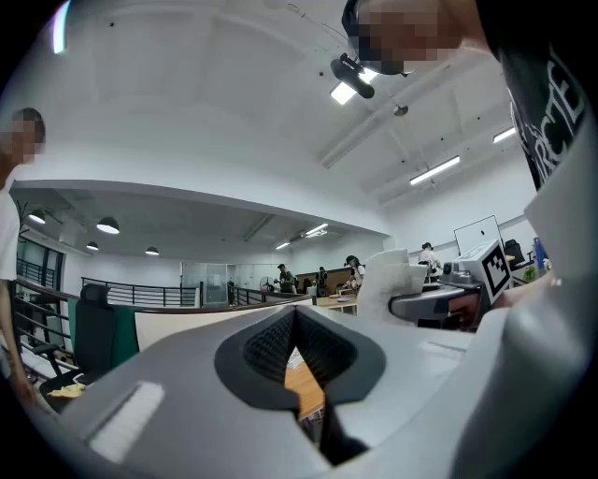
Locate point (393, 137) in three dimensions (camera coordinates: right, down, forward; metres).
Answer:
(1.814, -1.891, 2.045)

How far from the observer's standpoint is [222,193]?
1.404 m

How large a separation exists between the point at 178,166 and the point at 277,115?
5.420ft

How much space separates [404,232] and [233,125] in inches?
184.19

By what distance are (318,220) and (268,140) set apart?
1.550 m

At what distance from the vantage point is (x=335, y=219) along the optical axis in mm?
2435

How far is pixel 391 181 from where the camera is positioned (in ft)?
10.289

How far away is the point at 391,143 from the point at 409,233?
2486 mm

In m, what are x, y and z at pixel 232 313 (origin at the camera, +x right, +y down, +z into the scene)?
(-0.611, 0.708, 1.145)

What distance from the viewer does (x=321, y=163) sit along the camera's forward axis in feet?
8.586

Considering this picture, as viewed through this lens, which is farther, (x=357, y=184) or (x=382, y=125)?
(x=357, y=184)

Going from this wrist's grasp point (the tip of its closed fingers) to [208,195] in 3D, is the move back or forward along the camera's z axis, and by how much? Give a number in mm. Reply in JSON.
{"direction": "forward", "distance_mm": 1230}

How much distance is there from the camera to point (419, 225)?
10.500 feet

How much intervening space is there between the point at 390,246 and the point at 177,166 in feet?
16.072

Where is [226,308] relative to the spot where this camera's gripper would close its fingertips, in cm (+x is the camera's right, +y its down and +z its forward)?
(-67.2, 60.4, 103.8)

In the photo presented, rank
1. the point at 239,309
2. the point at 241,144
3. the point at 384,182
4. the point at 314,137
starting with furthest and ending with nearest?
the point at 384,182, the point at 314,137, the point at 241,144, the point at 239,309

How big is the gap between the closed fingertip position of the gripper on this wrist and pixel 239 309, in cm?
133.4

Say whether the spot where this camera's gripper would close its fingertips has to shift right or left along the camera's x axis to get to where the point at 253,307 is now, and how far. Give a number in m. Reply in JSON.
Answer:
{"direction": "left", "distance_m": 0.424}

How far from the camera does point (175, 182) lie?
1.105 metres

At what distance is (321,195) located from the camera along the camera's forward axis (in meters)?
2.386

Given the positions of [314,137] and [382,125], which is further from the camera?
[314,137]

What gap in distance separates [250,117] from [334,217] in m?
2.190

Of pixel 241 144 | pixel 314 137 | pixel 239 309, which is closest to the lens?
pixel 239 309

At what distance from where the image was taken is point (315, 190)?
91.33 inches

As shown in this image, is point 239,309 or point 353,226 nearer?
point 239,309

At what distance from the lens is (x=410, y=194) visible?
3428 millimetres

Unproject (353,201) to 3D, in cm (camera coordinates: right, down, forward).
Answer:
(123.4, -80.1, 297.3)
